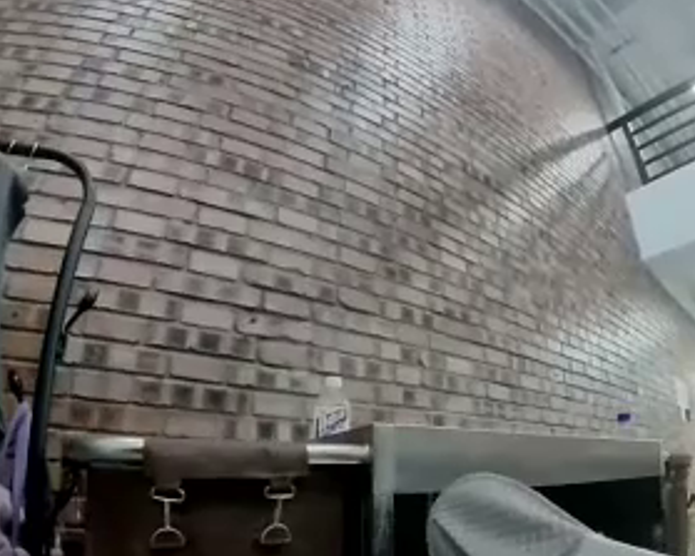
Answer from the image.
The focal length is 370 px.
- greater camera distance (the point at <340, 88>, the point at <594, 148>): The point at <594, 148>.
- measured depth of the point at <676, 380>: 2.18 metres.
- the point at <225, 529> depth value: 0.29 metres.
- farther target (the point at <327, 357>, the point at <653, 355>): The point at <653, 355>.
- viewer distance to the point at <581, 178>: 2.29 metres.
